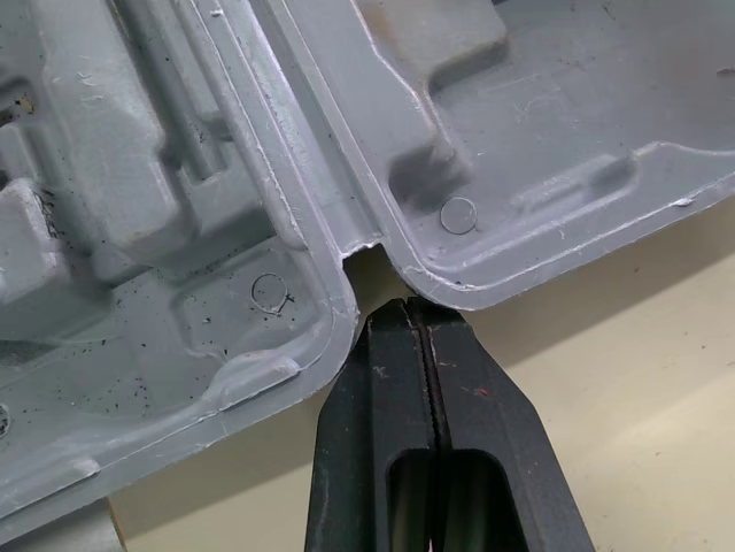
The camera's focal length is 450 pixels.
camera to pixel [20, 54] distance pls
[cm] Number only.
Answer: 10.5
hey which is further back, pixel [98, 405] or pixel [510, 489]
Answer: pixel [98, 405]
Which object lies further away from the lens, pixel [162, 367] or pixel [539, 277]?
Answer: pixel [162, 367]
